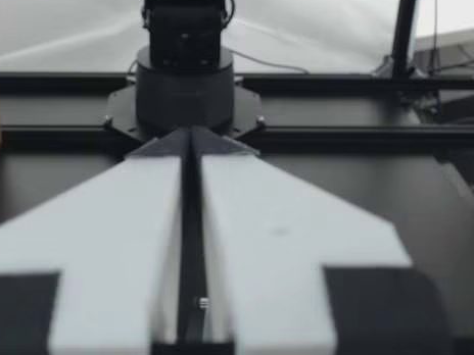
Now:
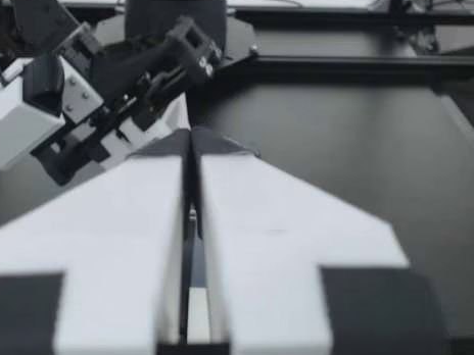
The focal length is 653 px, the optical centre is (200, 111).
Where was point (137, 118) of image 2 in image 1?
hidden
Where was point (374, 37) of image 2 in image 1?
[378, 103]
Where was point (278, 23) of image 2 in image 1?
[284, 91]
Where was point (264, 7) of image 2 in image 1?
[270, 75]
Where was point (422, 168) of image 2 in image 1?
[427, 243]
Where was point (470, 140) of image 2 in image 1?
out of view
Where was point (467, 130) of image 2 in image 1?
[471, 201]
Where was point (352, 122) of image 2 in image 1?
[358, 195]
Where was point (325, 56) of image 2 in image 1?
[330, 126]
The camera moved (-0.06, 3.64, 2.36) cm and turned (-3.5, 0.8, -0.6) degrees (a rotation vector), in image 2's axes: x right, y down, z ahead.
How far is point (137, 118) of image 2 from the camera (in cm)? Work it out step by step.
In image 1: hidden, so can't triangulate
Depth by eye ≈ 40.2 cm
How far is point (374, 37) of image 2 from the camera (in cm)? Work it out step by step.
In image 1: (378, 103)
Lens distortion: small
Without the rotation = (378, 103) rotated by (3.5, -0.8, 0.6) degrees = (369, 65)
Parallax in y = 65 - 37 = 28 px
Pixels from centre = 65 - 111 = -46 px
Depth = (focal length · move down - pixels from centre · move ahead) / parallax = (653 · 3.64 - (-46) · 2.36) / 28 = (2376.92 - (-108.56)) / 28 = 2485.48 / 28 = 88.8 cm
